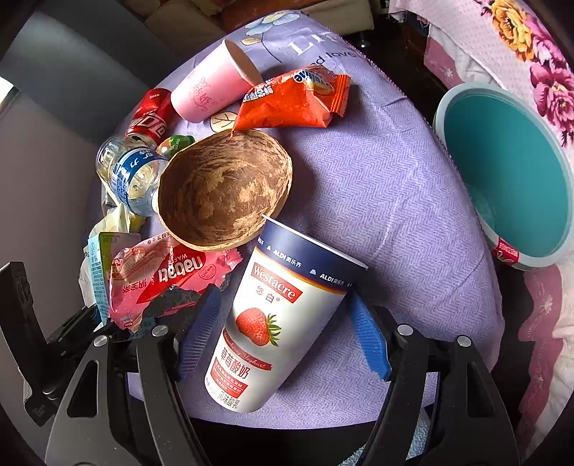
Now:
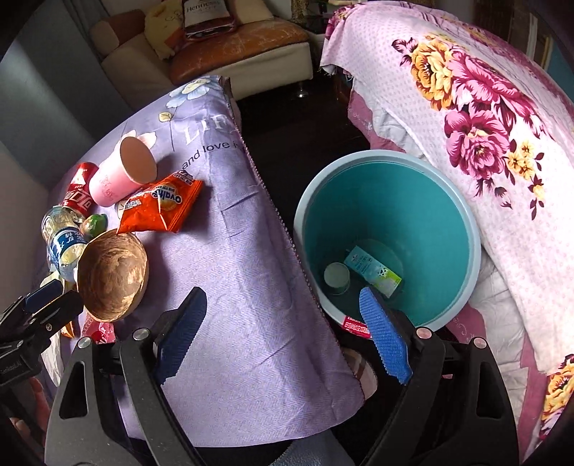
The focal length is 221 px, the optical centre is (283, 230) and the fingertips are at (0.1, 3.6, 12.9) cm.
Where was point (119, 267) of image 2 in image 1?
[224, 183]
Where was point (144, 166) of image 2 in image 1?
[251, 71]
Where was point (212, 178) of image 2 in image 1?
[353, 78]
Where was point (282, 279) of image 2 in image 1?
[459, 185]
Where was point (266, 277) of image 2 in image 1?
[452, 178]
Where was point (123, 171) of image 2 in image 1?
[231, 66]
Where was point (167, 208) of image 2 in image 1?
[321, 92]
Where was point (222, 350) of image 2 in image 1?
[414, 272]
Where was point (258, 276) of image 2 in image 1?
[446, 175]
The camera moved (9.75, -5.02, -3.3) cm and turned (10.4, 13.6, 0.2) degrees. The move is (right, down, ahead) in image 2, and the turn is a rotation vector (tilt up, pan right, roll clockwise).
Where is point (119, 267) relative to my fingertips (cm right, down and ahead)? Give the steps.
Same point in image 1: (224, 183)
Lens distortion: too large to triangulate
Depth ≈ 19.8 cm
Right of the camera ≈ -18.7 cm
Down from the camera ≈ 4.2 cm
From the fingertips = (right, down, depth) - fingertips = (-18.7, 4.2, 19.8) - (0.1, 3.6, 12.9) = (-18.8, 0.6, 6.9) cm
Is that point where the fingertips would close? no
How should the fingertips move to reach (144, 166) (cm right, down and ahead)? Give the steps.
Same point in image 1: (251, 71)
Lens distortion: too large to triangulate
Depth ≈ 23.2 cm
Right of the camera ≈ -17.7 cm
Down from the camera ≈ -8.1 cm
From the fingertips = (right, down, depth) - fingertips = (-17.7, -8.1, 23.2) - (0.1, 3.6, 12.9) = (-17.8, -11.7, 10.3) cm
Is that point where the fingertips would close? no
